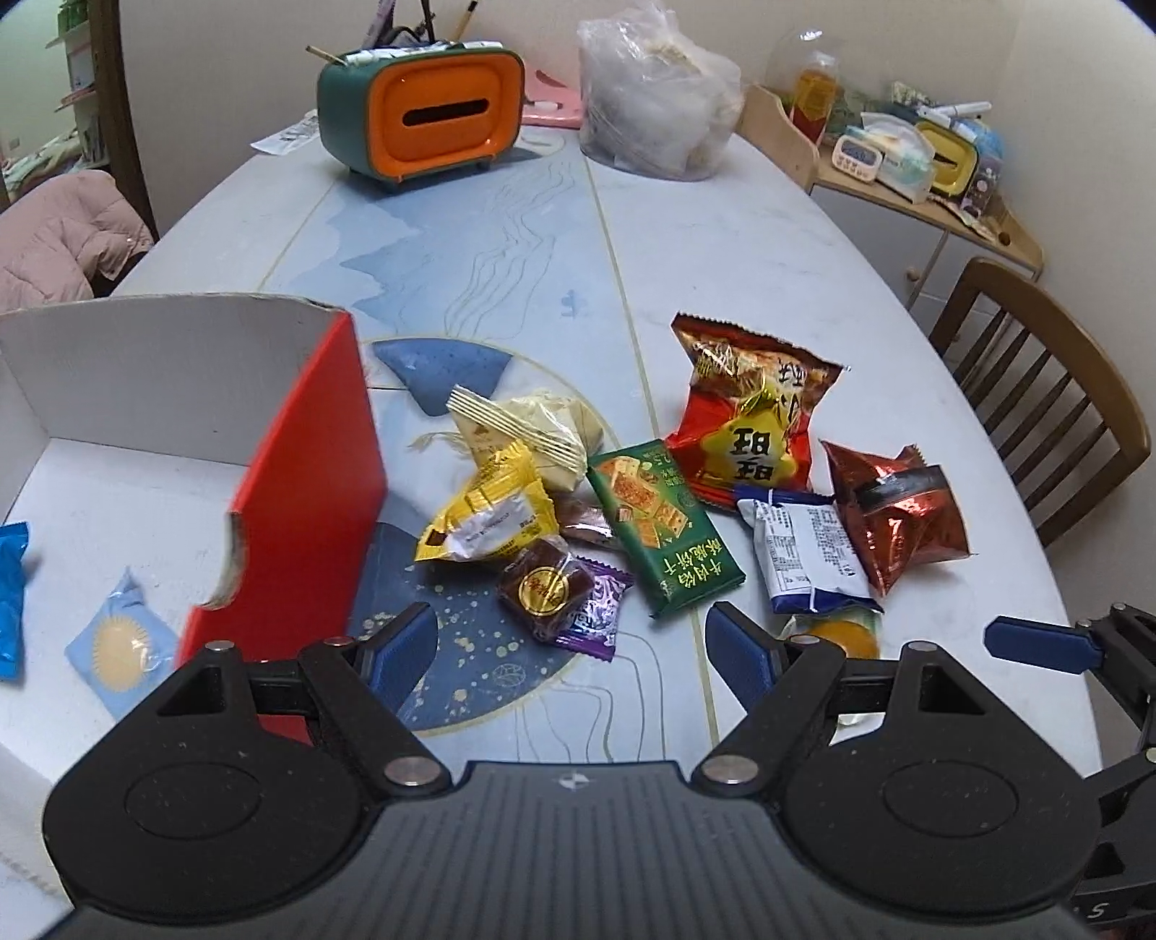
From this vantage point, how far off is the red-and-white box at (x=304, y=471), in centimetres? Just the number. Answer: 15.9
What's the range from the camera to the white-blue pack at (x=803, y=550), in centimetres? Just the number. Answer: 24.0
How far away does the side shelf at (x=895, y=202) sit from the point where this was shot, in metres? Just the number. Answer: 0.640
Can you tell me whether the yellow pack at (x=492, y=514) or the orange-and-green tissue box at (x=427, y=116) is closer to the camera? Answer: yellow pack
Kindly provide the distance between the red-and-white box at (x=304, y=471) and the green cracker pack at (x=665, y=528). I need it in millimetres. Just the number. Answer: 151
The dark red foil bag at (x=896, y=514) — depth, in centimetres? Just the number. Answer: 23.2
